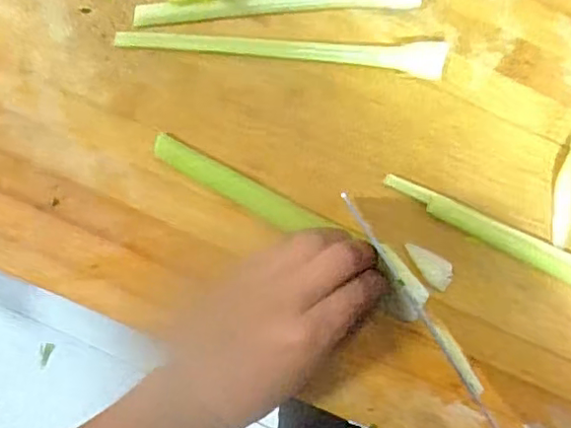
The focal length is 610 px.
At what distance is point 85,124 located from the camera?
0.330 metres

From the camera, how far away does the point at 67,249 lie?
335 mm

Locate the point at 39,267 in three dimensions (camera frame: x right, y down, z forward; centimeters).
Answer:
(-13.7, 3.0, 33.7)

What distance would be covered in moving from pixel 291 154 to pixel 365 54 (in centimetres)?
6.9

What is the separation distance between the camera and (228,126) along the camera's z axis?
33.7 cm

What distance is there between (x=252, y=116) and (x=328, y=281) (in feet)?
0.353

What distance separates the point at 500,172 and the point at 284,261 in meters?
0.143

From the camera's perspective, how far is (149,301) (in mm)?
339

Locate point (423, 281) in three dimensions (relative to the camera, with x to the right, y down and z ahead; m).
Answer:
(0.078, 0.038, 0.344)

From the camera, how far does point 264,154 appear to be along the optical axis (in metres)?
0.341

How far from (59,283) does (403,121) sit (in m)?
0.214

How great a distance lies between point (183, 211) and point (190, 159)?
29 millimetres

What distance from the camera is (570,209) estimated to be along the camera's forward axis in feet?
1.140

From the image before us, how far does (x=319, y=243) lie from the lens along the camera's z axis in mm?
299

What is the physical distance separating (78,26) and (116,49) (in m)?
0.024

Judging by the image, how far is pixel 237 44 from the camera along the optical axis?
0.333 metres

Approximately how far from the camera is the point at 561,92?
0.346m

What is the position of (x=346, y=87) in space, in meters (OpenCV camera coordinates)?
(0.034, -0.071, 0.342)
